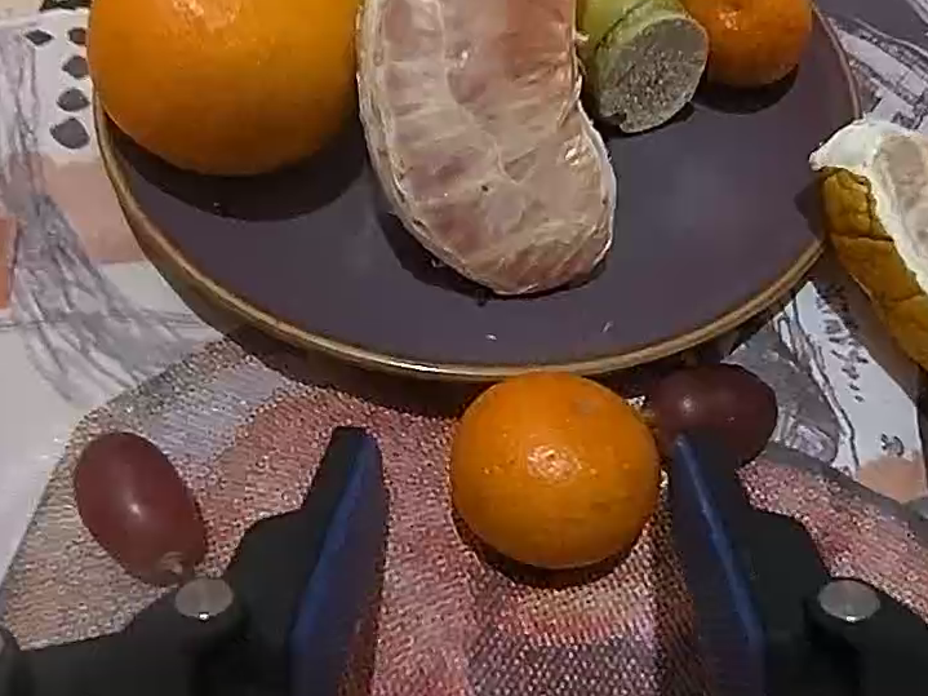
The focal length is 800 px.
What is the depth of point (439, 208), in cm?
14.7
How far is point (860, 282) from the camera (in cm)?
15.9
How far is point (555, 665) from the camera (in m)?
0.116
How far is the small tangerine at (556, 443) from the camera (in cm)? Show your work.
Physical span ≈ 3.1 cm
Endpoints: (544, 571), (563, 374)
Apparent span = √((563 - 544)² + (571 - 374)²) = 198 px
Depth = focal length × physical span / apparent span = 800 × 3.1 / 198 = 12.5 cm
